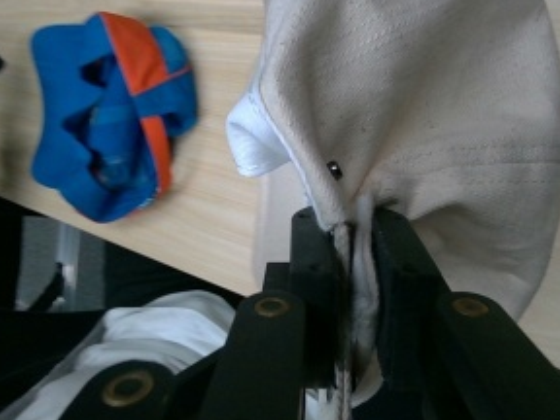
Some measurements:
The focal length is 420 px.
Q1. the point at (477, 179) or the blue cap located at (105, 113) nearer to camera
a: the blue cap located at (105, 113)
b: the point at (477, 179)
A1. b

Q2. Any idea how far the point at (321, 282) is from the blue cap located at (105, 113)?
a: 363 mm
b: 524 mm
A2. a

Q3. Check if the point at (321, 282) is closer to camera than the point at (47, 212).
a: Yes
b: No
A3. a

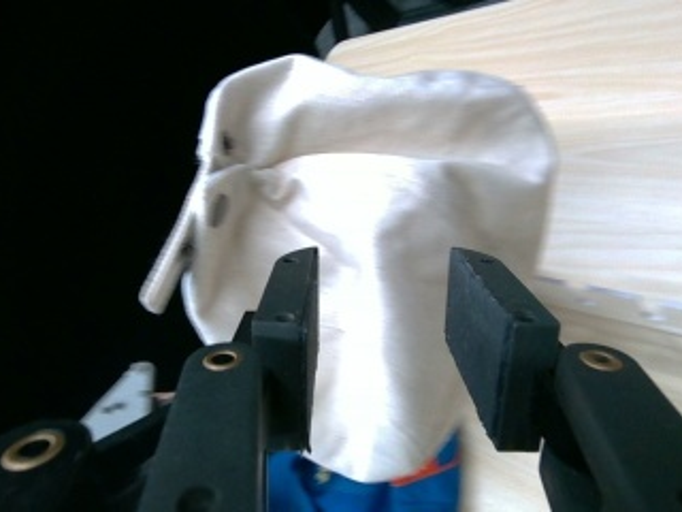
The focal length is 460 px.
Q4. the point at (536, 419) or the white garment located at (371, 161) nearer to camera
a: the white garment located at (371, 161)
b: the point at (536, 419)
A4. b

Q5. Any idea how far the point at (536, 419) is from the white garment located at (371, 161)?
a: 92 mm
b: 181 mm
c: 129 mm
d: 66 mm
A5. c

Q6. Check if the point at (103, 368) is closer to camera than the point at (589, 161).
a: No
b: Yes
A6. a

